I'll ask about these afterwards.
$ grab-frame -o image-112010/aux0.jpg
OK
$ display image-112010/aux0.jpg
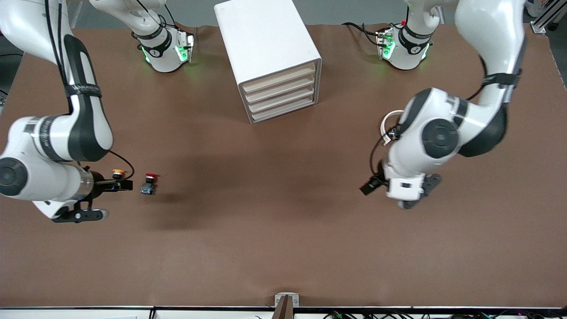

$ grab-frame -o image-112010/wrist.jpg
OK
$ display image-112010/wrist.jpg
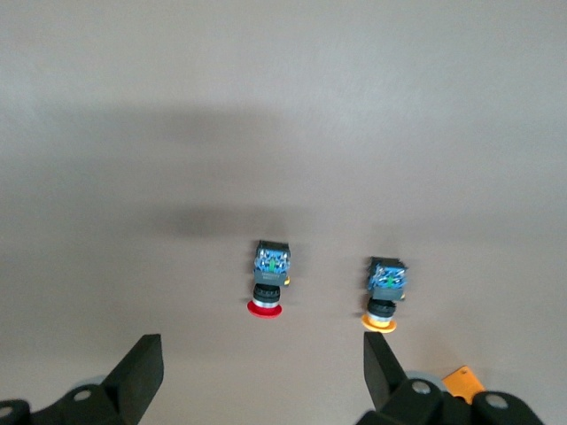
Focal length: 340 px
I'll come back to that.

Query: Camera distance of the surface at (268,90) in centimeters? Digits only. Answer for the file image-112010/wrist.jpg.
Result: 32.4
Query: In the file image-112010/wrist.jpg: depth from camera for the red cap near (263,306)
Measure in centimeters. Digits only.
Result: 36.1
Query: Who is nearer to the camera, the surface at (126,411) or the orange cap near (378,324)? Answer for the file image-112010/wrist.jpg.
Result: surface at (126,411)
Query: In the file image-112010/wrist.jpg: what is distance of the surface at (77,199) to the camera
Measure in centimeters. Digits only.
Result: 35.1
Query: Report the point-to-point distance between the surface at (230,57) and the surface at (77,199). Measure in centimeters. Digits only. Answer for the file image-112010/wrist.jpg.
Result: 21.1
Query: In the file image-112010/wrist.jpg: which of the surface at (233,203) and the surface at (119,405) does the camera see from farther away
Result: surface at (233,203)
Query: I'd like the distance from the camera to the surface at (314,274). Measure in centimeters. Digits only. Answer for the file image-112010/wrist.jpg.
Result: 38.4
